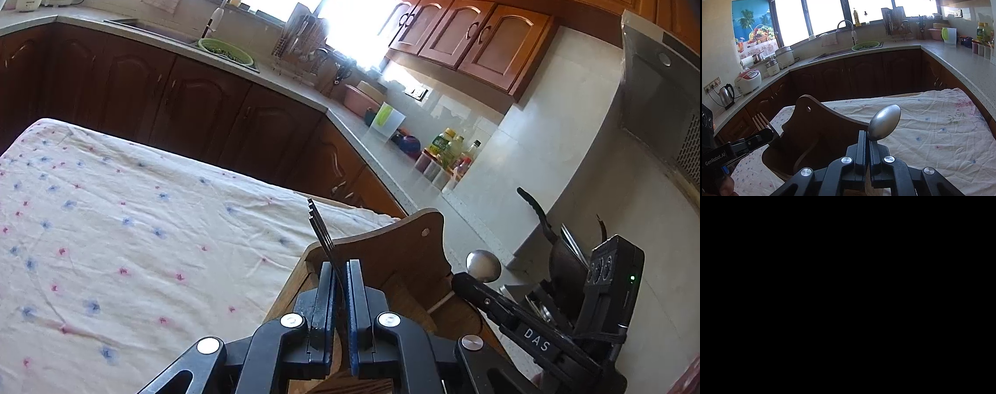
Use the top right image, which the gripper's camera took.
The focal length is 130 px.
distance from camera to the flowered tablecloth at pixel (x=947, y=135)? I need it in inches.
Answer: 9.3 inches
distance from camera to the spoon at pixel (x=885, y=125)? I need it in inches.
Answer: 3.9 inches
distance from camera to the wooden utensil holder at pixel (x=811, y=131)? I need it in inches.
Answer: 5.5 inches
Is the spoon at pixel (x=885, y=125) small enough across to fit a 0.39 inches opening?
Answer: No
